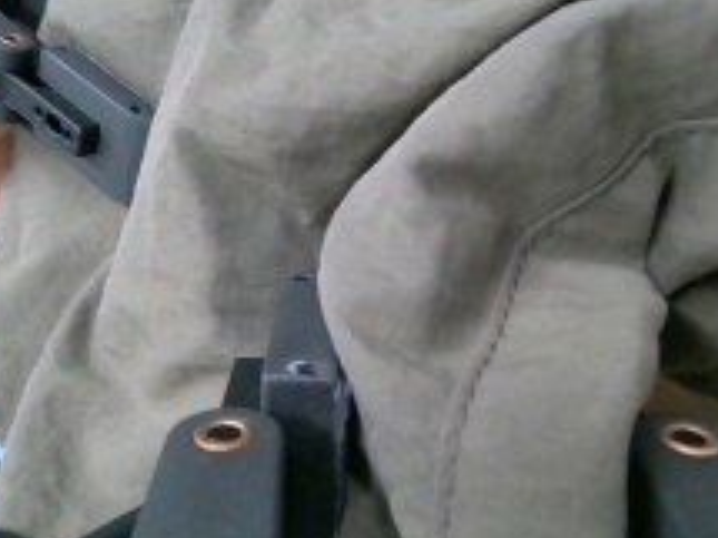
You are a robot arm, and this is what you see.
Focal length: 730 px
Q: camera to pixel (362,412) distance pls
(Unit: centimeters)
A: 8.5 centimeters
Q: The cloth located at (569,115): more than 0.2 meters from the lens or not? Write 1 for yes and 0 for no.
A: 0
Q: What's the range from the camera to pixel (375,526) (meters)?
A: 0.083 meters
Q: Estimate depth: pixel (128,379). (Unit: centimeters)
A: 13.1 centimeters
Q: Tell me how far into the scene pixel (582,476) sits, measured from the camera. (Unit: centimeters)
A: 7.1 centimeters
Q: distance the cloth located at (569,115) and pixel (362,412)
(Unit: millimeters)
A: 42 millimeters
